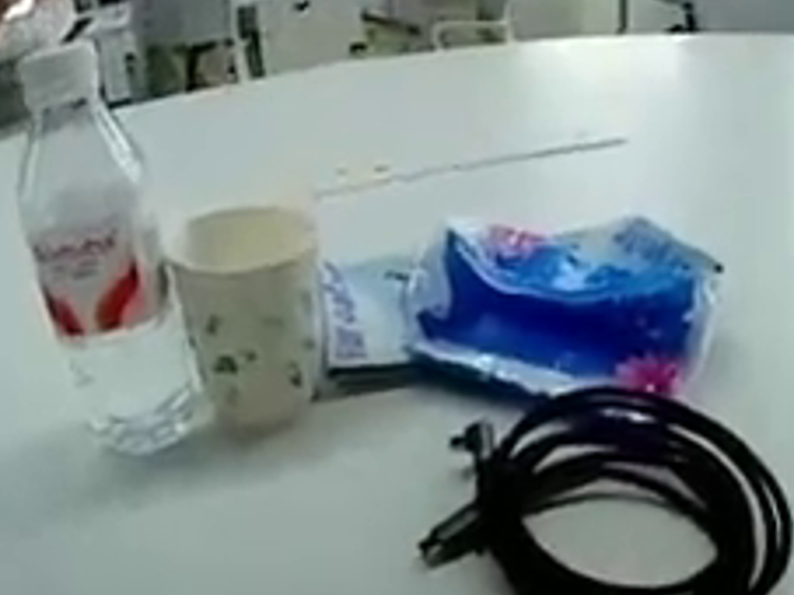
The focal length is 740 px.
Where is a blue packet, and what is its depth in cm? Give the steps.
Position in the image: (529, 313)
Edge pixels: (407, 306), (711, 306)
Size in pixels = 711 - 407 = 304 px
True size ≈ 14.0 cm
Distance = focal length × true size / size in pixels = 740 × 14.0 / 304 = 34.1 cm
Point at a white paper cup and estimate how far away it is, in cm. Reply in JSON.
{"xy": [236, 337], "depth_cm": 29.0}
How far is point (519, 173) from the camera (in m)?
0.59
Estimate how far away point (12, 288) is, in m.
0.46
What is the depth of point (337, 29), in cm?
307.2
